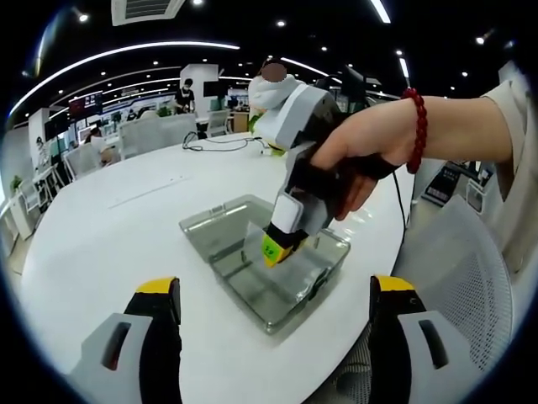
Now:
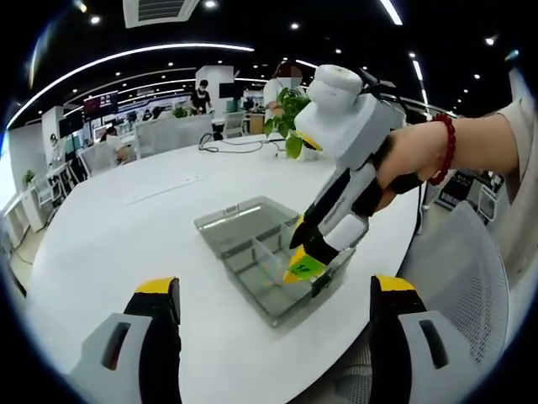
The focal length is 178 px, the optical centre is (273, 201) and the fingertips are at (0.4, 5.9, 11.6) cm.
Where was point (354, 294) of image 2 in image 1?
[350, 295]
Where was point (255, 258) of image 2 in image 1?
[244, 260]
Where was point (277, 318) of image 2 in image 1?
[272, 324]
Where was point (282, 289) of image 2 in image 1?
[274, 292]
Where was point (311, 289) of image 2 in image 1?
[308, 292]
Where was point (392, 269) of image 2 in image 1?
[387, 268]
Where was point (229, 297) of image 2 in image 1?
[219, 303]
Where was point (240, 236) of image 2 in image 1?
[228, 238]
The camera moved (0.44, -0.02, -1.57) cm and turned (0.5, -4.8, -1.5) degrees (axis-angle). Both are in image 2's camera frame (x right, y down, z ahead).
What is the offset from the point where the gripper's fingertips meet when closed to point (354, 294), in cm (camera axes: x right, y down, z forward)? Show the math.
Match in image 1: (350, 295)
Lens distortion: too large to triangulate
Estimated depth ~ 21.3 cm
Right of the camera ~ 11.7 cm
Down from the camera ~ 13.5 cm
Offset = (right, down, depth) - fingertips = (11.7, 13.5, 21.3) - (0.4, 5.9, 11.6) = (11.3, 7.6, 9.7) cm
Between the fingers? no
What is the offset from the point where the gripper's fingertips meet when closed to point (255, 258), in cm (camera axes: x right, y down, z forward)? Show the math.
Match in image 1: (244, 260)
Lens distortion: small
With the camera's turn undone = (244, 260) rotated by (-0.5, 4.8, 1.5) degrees = (258, 261)
Shift in x = 258 - 255 = 3 px, too small to triangulate
Estimated depth ~ 26.6 cm
Right of the camera ~ -2.9 cm
Down from the camera ~ 9.0 cm
Offset = (right, down, depth) - fingertips = (-2.9, 9.0, 26.6) - (0.4, 5.9, 11.6) = (-3.3, 3.1, 15.0) cm
Between the fingers? no
